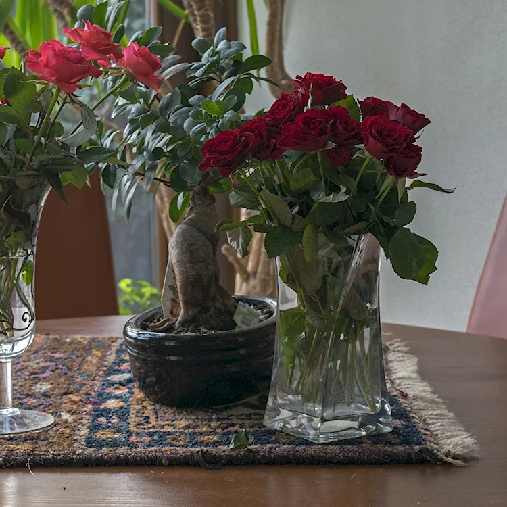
Query: Tell me the distance from the camera to the dark ceramic pot located at 202,361. Answer in metres.
Result: The dark ceramic pot located at 202,361 is at a depth of 1.30 m.
Query: Does the gap between the lens and pixel 202,388 exceed 2 m? Reply YES or NO.
Result: NO
Query: Tell me the distance from the camera to the bouquet of red roses located at 327,240. Answer in metres.
Result: The bouquet of red roses located at 327,240 lies at roughly 1.19 m from the camera.
Query: does the woven placemat located at 141,421 sit further than 2.2 m away from the lens
Reply YES or NO.
Result: NO
Query: Report the depth value at pixel 4,155. Answer in metres.
Result: The photo places pixel 4,155 at a depth of 1.22 m.
Query: Need depth of pixel 332,162 from the camera. Answer in metres.
Result: The photo places pixel 332,162 at a depth of 1.15 m.
Query: From the camera, how far is pixel 372,301? Answer in metres.
Result: The range from the camera to pixel 372,301 is 1.22 m.
Query: How far would I have to move to get from the woven placemat located at 141,421 to the bouquet of red roses located at 327,240 in a straight line? Answer in metres.
Result: The estimated distance from the bouquet of red roses located at 327,240 to the woven placemat located at 141,421 is 0.30 m.
